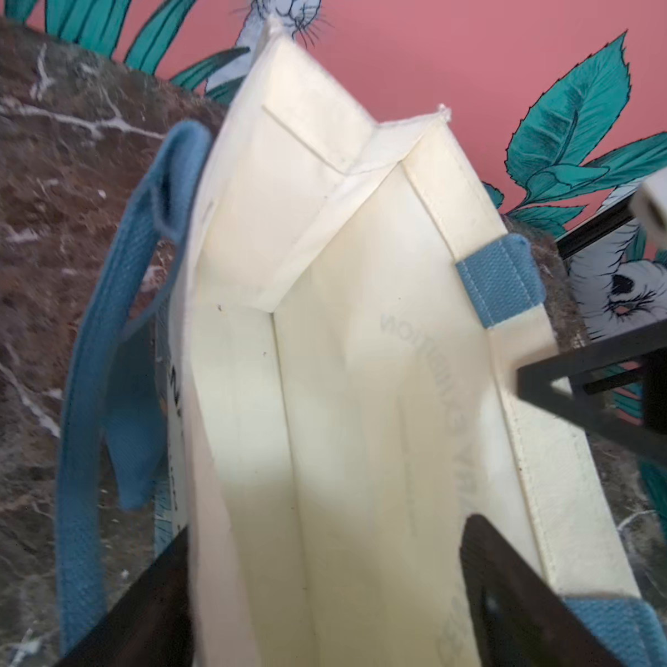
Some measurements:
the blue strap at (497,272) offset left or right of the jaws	Right by 8 cm.
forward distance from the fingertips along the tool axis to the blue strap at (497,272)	11 cm.
